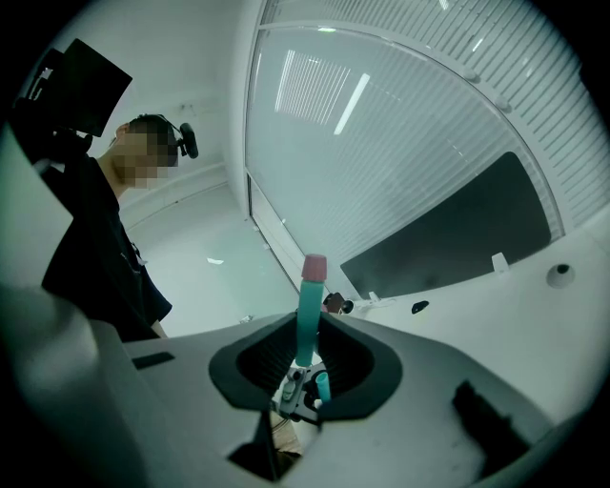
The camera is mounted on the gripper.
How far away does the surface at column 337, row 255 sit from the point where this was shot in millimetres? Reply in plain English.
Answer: The surface at column 337, row 255 sits 737mm from the camera.
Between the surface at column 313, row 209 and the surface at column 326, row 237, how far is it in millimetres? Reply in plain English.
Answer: The segment joining the surface at column 326, row 237 and the surface at column 313, row 209 has a length of 165mm.
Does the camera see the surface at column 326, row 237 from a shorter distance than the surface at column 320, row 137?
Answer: No
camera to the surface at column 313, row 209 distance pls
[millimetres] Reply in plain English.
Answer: Relative to the camera, the surface at column 313, row 209 sits at a depth of 733mm.
